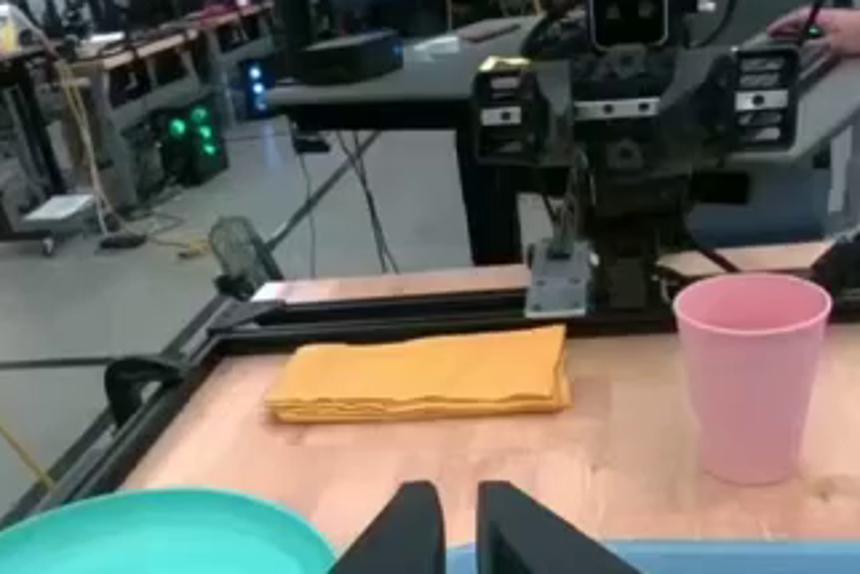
(1) What's the z-distance of the cup at [749, 353] from the camera, in cm? Just the number.
Solution: 46.1
(2) Am I right that the cup at [749, 353] is wider than 14 centimetres? (Y/N)
Solution: N
(3) Guess the length of the cup at [749, 353]. Answer in cm. Just the number.
Solution: 12.3
